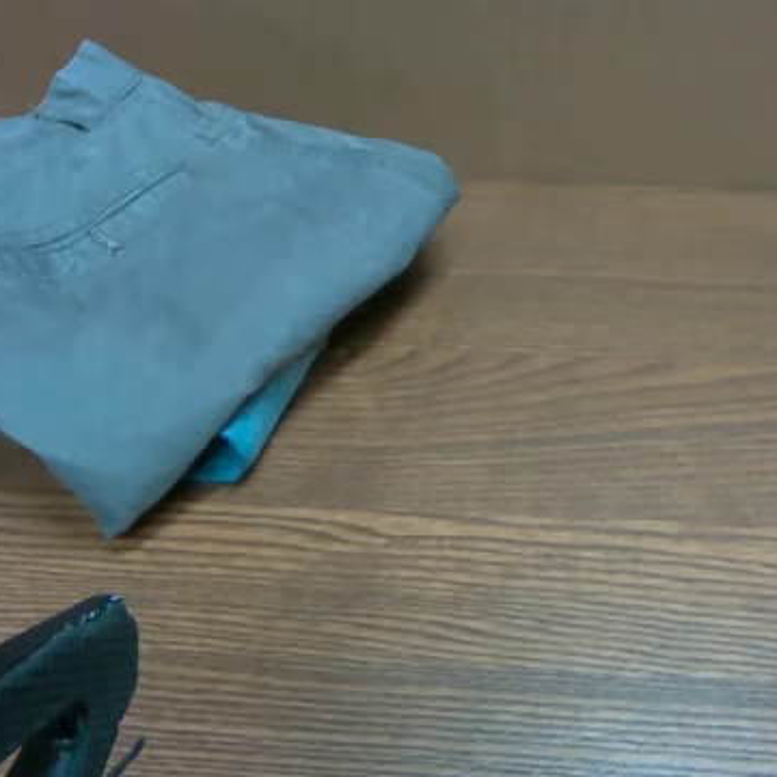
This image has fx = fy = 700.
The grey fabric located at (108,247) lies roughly 31.8 centimeters from the fingertips.
